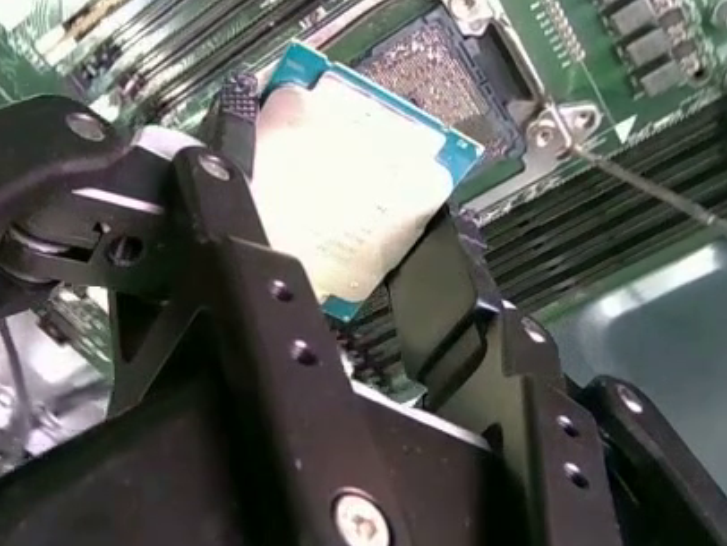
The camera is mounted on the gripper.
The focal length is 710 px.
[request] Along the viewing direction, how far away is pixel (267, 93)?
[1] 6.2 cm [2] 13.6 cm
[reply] [2] 13.6 cm
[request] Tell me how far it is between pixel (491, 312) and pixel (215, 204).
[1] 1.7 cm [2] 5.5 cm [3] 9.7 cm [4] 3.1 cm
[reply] [2] 5.5 cm
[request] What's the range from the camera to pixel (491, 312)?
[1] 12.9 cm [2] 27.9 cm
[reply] [1] 12.9 cm
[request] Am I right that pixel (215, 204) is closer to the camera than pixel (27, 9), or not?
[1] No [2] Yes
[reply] [2] Yes
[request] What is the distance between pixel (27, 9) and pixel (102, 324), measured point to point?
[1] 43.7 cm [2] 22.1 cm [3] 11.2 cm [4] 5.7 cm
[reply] [3] 11.2 cm
